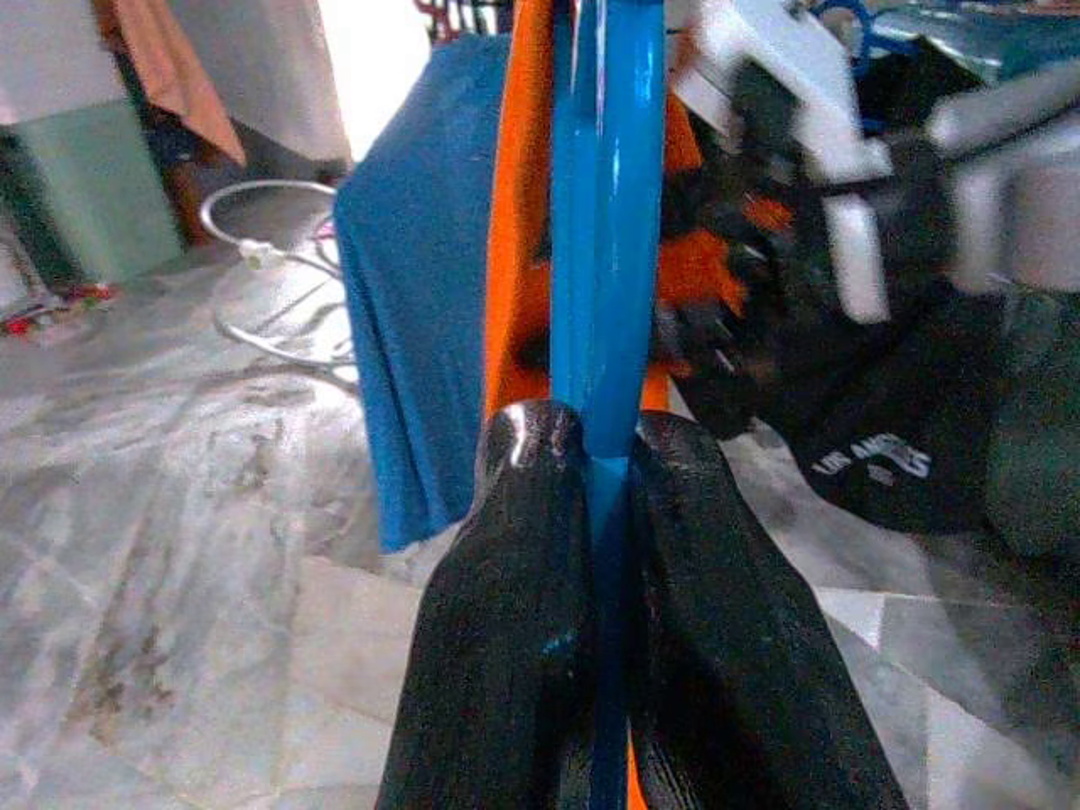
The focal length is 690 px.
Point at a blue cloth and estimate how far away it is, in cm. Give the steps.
Position in the image: (422, 345)
Opposite edges: (389, 551), (426, 68)
Size in the image = √((426 − 389)² + (551 − 68)²) = 484 px
True size ≈ 53.8 cm
Distance from the camera = focal length × true size ÷ size in the image = 690 × 53.8 ÷ 484 = 76.7 cm
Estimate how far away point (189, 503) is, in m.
1.27
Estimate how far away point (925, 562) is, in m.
1.05
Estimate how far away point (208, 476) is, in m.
1.34
